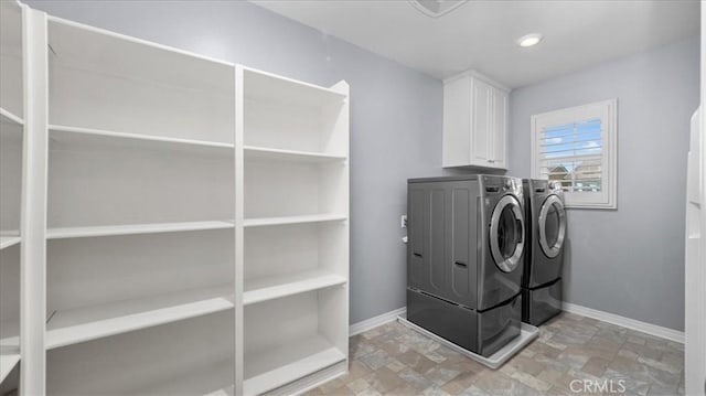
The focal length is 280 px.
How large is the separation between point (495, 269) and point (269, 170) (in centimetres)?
172

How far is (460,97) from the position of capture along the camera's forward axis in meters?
2.76

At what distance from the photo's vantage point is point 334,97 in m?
1.79

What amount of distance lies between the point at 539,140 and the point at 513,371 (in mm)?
2256

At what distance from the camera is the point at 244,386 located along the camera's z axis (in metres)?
1.51

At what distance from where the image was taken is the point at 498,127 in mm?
3006

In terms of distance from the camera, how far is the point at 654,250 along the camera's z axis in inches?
88.7

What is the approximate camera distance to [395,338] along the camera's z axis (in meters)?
2.22

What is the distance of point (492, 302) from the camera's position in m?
1.96

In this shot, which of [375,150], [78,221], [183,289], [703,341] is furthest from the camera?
[375,150]

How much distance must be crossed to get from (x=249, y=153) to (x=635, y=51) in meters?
3.12

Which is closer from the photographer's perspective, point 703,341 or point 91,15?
point 703,341

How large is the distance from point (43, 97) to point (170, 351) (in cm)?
133

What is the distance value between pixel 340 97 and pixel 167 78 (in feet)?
3.13

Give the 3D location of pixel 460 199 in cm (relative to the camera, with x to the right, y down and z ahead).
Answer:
(78, 1, 202)

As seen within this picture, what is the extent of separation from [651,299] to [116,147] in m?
3.86

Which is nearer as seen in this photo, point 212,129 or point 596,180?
point 212,129

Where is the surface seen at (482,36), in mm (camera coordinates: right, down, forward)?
(978, -1215, 2105)

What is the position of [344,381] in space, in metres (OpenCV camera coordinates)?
(-0.05, 1.12, 1.71)

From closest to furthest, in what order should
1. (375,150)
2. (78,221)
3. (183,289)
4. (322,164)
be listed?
(78,221)
(183,289)
(322,164)
(375,150)

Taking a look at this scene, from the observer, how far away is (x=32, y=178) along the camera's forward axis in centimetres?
99

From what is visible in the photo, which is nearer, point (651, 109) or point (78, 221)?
point (78, 221)

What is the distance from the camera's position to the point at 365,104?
7.65ft
